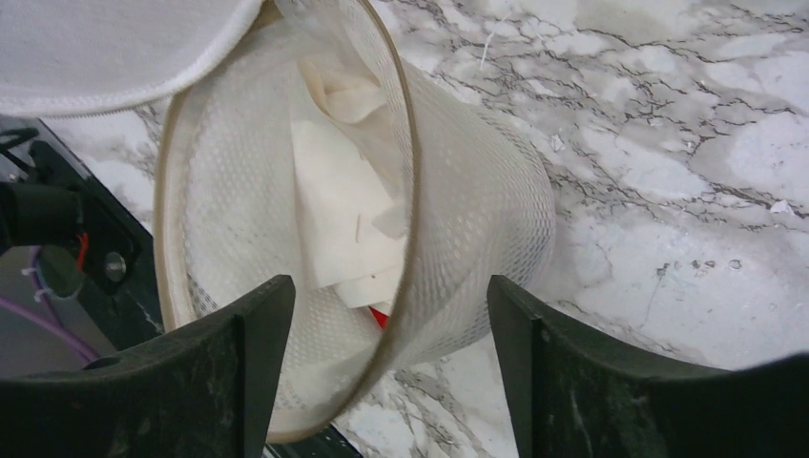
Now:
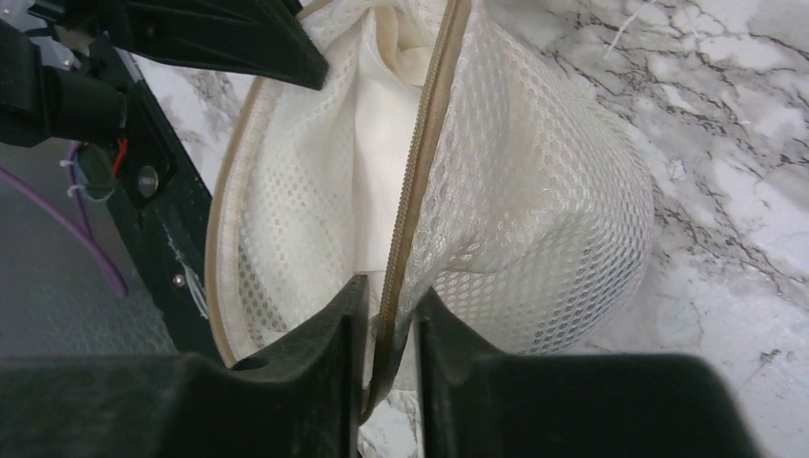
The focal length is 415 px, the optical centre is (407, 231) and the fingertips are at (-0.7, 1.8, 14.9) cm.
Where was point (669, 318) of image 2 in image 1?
[584, 261]
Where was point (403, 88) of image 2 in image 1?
[336, 126]
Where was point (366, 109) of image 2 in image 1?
[302, 147]
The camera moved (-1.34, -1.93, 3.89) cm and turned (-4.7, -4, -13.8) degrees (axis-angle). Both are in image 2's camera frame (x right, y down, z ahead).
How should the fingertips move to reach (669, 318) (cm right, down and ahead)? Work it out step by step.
Same point in image 1: (584, 261)
Lens distortion: small
Corrected for the turn = (584, 261) rotated by (4.7, 4, 13.8) degrees = (609, 274)
Parallax in x = 609 - 669 = -60 px
Pixels from centre = 609 - 407 = 202 px
Depth = (focal length * move right - pixels from centre * move ahead) / parallax = (415 * (-1.34) - 202 * 3.89) / (-60) = (-556.1 - 785.78) / (-60) = -1341.88 / (-60) = 22.4 cm
Right of the camera = (x - centre x) * depth / focal length = (669 - 407) * 22.4 / 415 = 14.1 cm
Down from the camera = (y - centre y) * depth / focal length = (318 - 231) * 22.4 / 415 = 4.7 cm
Offset = (right, down, depth) - fingertips = (14.1, 4.7, 22.4) - (-0.7, 1.8, 14.9) = (14.8, 2.9, 7.5) cm
If I closed now, would that point be between the fingertips? no
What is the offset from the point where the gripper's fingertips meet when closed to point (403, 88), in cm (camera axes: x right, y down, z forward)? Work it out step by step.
Same point in image 1: (336, 126)
Lens distortion: small
Corrected for the turn = (336, 126) rotated by (4.7, 4, 13.8) degrees = (395, 79)
Parallax in y = 79 - 88 = -9 px, too small to triangulate
Estimated depth ~ 19.5 cm
Right of the camera = (x - centre x) * depth / focal length = (403 - 407) * 19.5 / 415 = -0.2 cm
Down from the camera = (y - centre y) * depth / focal length = (88 - 231) * 19.5 / 415 = -6.7 cm
Offset = (right, down, depth) - fingertips = (-0.2, -6.7, 19.5) - (-0.7, 1.8, 14.9) = (0.5, -8.5, 4.6) cm
If I closed now, would that point be between the fingertips? no
